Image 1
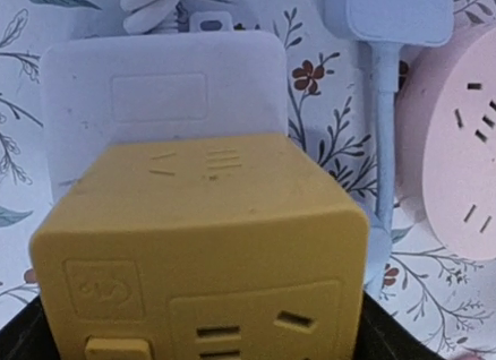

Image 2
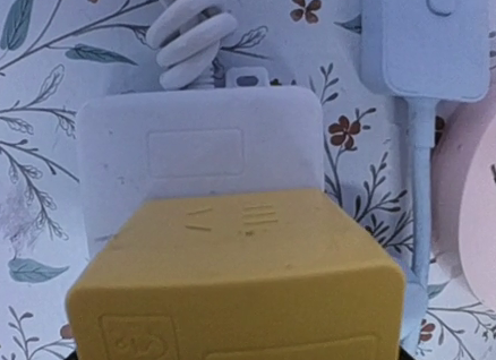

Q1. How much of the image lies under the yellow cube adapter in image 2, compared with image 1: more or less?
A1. less

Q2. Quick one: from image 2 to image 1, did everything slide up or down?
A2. up

